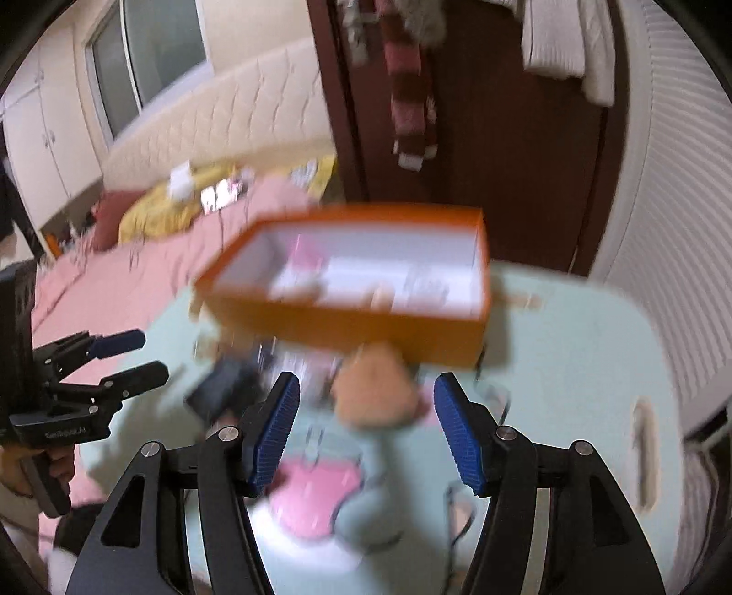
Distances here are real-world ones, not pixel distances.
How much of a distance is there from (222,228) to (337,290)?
516 millimetres

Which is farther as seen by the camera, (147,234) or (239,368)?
(147,234)

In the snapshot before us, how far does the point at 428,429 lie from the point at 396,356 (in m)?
0.054

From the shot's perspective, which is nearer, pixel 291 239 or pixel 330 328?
pixel 330 328

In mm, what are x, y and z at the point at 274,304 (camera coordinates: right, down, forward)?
(-63, -2, 192)

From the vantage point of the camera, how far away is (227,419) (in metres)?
0.168

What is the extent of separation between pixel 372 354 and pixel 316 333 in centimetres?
4.9

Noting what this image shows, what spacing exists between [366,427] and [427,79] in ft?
2.206

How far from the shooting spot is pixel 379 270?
0.287m

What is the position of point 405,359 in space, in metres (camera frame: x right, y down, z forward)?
(0.029, 0.037, 0.197)

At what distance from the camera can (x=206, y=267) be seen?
0.763 ft

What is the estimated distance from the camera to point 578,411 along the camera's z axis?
15.0 cm

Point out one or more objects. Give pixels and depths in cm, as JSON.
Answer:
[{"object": "tan plush toy", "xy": [373, 389], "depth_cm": 16.2}]

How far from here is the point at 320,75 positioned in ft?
1.804

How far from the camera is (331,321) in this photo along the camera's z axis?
18.7 cm

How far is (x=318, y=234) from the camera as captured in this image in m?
0.292

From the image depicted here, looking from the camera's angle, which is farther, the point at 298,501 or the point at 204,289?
the point at 204,289

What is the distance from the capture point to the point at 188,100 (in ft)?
2.252
